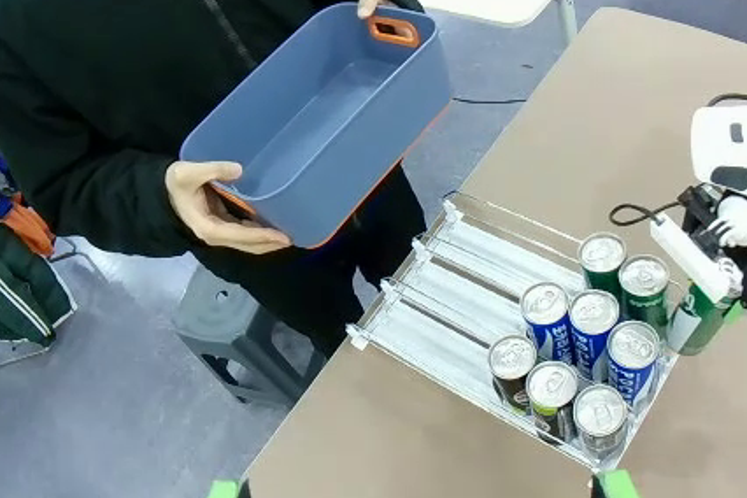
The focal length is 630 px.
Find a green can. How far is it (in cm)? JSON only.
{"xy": [602, 251], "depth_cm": 64.8}
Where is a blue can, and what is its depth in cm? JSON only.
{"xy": [633, 342], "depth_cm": 59.2}
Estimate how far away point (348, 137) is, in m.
0.578
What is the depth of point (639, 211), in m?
0.827
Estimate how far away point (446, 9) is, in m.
1.182
